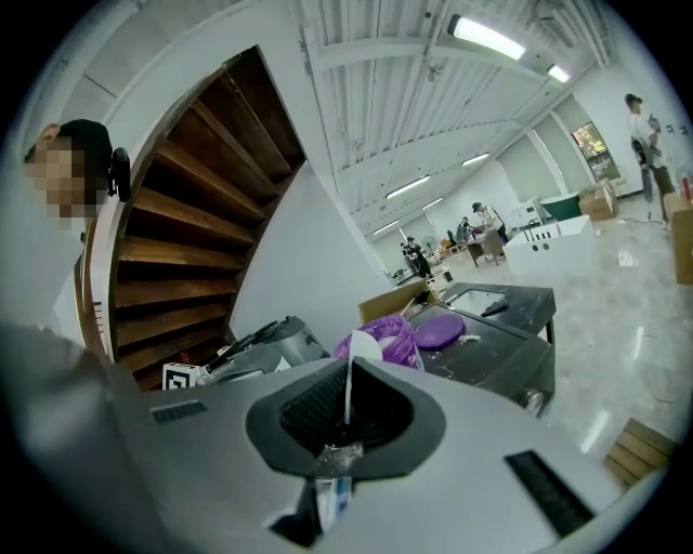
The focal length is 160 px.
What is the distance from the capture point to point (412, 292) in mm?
1172

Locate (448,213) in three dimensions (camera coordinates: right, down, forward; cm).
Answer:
(313.3, -201.4, 455.7)

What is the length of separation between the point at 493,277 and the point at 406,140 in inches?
115.33

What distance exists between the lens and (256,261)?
1561mm

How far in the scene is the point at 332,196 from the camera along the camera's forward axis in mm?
1759

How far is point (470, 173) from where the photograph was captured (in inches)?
143.54

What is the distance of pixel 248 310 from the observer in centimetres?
158.8

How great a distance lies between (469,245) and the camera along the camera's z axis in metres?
3.647

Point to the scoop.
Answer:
(364, 350)

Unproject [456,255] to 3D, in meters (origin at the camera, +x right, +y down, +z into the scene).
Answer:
(3.501, -0.695, 4.829)

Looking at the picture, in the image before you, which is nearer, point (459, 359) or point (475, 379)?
point (475, 379)

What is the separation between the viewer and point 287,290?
1588 millimetres

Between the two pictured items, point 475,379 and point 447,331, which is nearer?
point 475,379

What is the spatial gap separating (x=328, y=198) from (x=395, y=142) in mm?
1590

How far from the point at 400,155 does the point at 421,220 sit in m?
3.165

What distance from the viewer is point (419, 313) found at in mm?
684

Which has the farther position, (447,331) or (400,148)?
(400,148)

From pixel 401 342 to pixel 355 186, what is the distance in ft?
10.190
